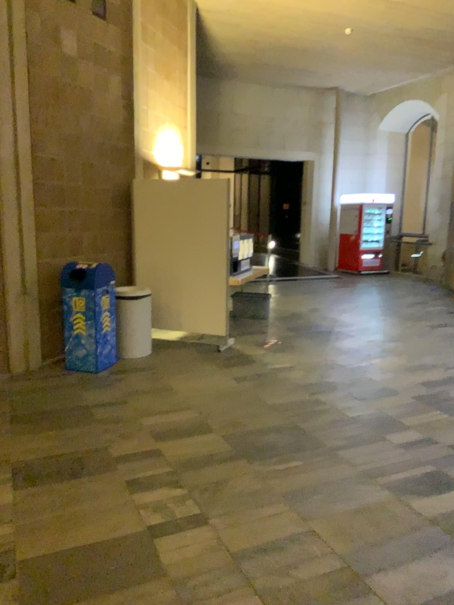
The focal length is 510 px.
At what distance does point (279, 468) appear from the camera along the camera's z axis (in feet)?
10.2

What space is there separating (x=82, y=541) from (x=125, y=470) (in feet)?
2.16

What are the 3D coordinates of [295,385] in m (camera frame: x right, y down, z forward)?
(0.63, 0.81, 4.56)

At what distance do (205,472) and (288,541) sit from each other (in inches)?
29.6

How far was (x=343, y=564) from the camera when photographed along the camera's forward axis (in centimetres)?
224

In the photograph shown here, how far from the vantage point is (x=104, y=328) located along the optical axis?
489cm

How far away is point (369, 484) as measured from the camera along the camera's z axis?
9.60 feet

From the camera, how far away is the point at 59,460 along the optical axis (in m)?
3.13

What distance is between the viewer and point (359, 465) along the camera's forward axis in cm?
315

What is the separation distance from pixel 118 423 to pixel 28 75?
320cm

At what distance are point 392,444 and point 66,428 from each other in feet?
7.50

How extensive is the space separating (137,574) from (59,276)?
3384 millimetres

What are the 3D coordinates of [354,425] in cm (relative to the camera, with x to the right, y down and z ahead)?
(95, 96, 375)

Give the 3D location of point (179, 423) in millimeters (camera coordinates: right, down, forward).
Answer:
(-343, 941, 3742)

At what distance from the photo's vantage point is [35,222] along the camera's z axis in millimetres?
4820

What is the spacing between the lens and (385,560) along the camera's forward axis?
228cm

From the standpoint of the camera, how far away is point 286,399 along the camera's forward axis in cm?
424

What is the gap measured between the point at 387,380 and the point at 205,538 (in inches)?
108
